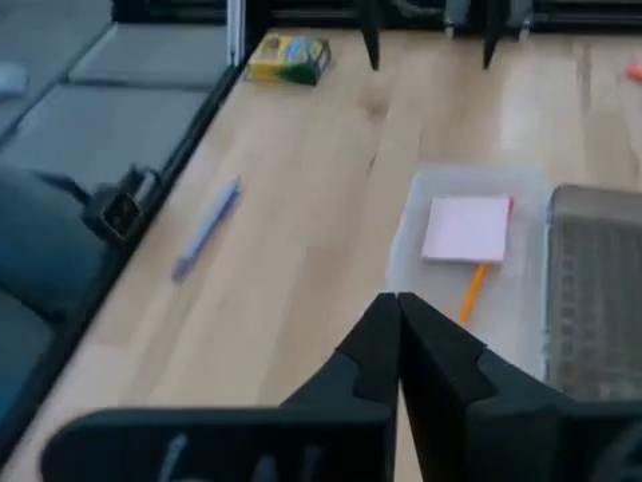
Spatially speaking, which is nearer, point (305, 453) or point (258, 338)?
point (305, 453)

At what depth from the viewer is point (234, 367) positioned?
1.290ft

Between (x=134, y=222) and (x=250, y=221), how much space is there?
0.129 meters

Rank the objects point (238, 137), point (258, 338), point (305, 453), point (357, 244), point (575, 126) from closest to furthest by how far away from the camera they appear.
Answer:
point (305, 453) < point (258, 338) < point (357, 244) < point (575, 126) < point (238, 137)

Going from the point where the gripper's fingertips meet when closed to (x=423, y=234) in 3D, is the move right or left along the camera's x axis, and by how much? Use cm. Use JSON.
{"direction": "right", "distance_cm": 8.4}

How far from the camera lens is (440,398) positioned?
0.069 metres

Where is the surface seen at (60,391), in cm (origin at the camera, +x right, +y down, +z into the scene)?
(-23.2, 13.5, 41.1)

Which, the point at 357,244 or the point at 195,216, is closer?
the point at 357,244

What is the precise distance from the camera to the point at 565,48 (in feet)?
1.895

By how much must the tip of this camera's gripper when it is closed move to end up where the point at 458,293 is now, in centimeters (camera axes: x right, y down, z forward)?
(10.6, 3.0, 28.4)

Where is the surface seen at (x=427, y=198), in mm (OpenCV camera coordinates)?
(116, -46, 463)

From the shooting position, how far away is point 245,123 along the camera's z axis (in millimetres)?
595

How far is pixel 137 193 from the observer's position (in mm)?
516

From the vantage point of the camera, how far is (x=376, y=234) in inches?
17.70

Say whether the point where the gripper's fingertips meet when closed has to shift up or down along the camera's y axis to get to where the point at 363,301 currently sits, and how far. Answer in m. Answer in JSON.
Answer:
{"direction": "down", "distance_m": 0.039}

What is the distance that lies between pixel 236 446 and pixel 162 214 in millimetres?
519

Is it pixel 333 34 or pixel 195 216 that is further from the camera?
pixel 333 34

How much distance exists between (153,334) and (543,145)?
466mm

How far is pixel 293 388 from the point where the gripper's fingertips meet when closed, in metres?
0.288

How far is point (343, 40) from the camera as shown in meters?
0.673

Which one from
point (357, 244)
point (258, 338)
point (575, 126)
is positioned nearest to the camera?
point (258, 338)

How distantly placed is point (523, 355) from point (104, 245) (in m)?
0.439

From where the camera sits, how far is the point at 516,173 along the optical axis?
0.465 m

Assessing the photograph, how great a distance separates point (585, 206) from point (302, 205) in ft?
0.973

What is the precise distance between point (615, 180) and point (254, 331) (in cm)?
40.5

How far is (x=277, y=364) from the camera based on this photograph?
38.7 centimetres

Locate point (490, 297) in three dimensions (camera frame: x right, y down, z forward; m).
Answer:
(0.154, 0.052, 0.382)
